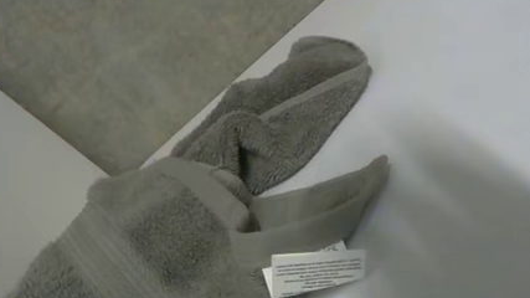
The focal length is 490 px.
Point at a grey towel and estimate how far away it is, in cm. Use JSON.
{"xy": [148, 291], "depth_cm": 29.8}
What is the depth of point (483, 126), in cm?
26.2
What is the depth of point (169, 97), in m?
0.685
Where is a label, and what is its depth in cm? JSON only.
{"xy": [293, 275], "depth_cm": 23.5}
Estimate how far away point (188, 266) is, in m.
0.309
